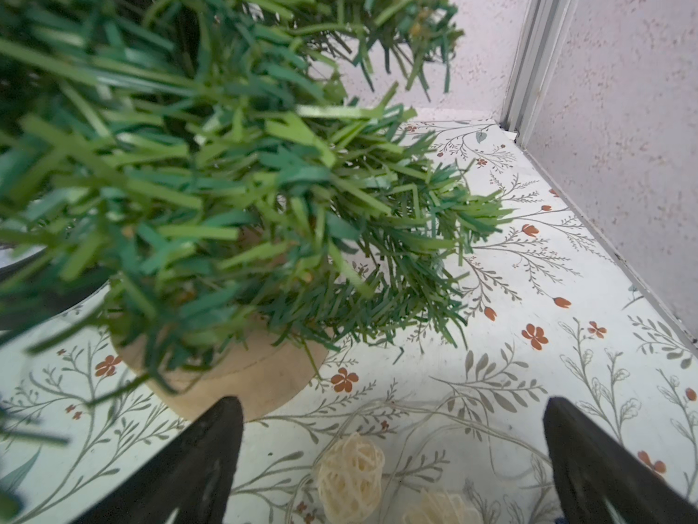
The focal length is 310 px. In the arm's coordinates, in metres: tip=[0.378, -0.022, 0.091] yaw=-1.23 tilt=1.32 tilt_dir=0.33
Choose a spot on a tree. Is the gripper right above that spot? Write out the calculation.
Tree: at (221, 182)
Going straight down, the gripper lands at: (392, 492)
Offset right in the image ≈ -0.045 m
Offset up in the image ≈ 0.026 m
Image right, in the arm's axes = (cos(yaw), sin(yaw)) = (cos(-1.23), sin(-1.23)) = (0.334, -0.942)
Image up, in the arm's axes = (-sin(yaw), cos(yaw)) = (0.942, 0.334)
Move = offset right × image right + offset up × image up = -0.045 × (0.334, -0.942) + 0.026 × (0.942, 0.334) = (0.009, 0.051) m
Target = tip + move = (0.378, -0.022) + (0.009, 0.051) = (0.387, 0.029) m
Distance to move = √(0.009² + 0.051²) = 0.052 m
Lined up (within 0.02 m)? 0.052 ≥ 0.02, so no
